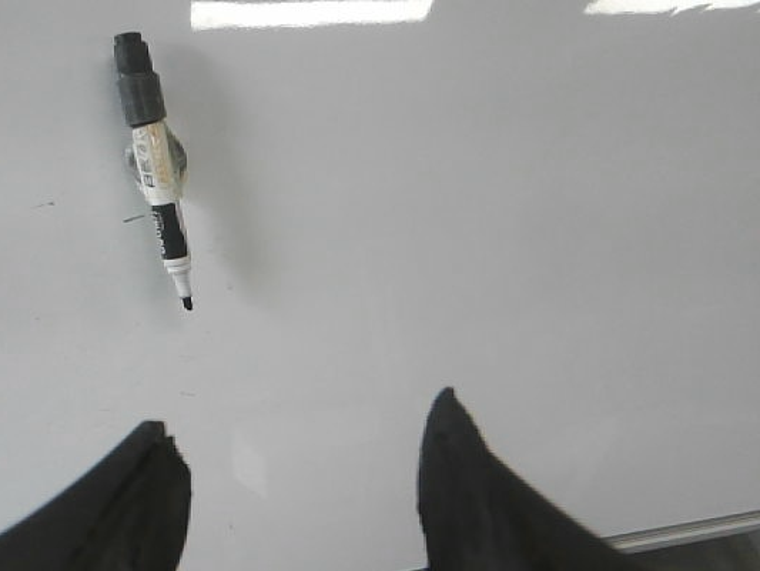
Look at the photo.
Prompt: Tell me the end-effector-frame translation to the marker. A rough figure will do. Don't use digits.
Response: seven centimetres left, then two centimetres up, then twenty-five centimetres forward

